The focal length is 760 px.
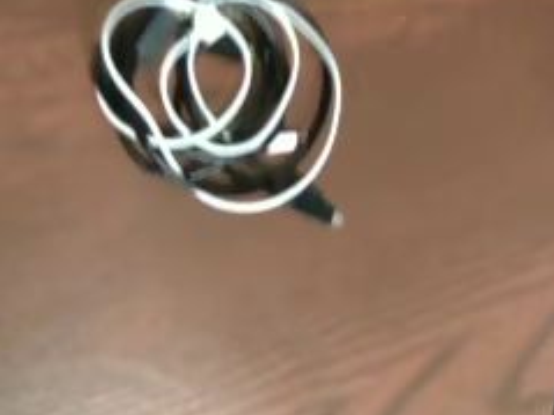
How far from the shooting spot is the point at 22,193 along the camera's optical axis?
1.197 ft

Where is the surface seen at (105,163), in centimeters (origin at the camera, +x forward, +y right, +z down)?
(38.2, -8.8, -2.3)

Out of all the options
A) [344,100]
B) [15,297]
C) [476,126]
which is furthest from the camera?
[476,126]

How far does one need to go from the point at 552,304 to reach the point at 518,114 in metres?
0.12

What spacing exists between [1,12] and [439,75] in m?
0.26

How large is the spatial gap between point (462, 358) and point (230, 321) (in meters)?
0.14

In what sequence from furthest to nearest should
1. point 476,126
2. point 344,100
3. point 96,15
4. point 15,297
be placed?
point 476,126 > point 344,100 > point 96,15 > point 15,297

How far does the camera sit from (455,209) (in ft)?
1.50

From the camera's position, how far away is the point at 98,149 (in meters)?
0.38

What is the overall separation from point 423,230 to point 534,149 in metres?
0.10

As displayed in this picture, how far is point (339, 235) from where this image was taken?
1.408 ft

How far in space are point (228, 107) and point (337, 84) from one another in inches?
2.63

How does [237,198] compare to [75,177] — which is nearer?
[75,177]

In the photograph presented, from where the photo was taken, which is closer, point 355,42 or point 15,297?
point 15,297

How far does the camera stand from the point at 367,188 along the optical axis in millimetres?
438

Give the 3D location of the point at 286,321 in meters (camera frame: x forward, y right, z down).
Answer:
(0.413, 0.004, 0.060)

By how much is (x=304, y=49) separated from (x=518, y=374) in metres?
0.23

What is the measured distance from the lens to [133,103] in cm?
37.2

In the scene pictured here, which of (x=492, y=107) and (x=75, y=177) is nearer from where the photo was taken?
(x=75, y=177)

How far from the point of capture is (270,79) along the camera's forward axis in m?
0.41

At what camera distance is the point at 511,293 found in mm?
469

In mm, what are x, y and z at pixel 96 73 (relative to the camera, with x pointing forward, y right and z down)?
(382, -94, -70)

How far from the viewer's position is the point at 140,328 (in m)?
0.38
